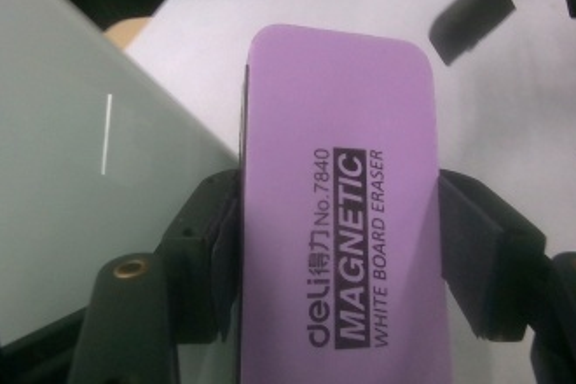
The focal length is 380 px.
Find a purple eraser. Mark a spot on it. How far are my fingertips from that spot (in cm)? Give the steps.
Where the fingertips would meet: pixel (332, 199), depth ≈ 11.4 cm
Purple eraser: pixel (344, 306), depth ≈ 7.8 cm
Ahead = object depth - fingertip depth = 7.8 - 11.4 = -3.6 cm
Right of the fingertips ≈ 0.0 cm
Down from the fingertips ≈ 2.0 cm
Total distance = √(ahead² + right² + down²) = √((-3.6)² + 0.0² + 2.0²) = 4.1 cm
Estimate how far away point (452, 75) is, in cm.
25.2
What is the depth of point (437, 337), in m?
0.081
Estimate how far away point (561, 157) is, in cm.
19.7
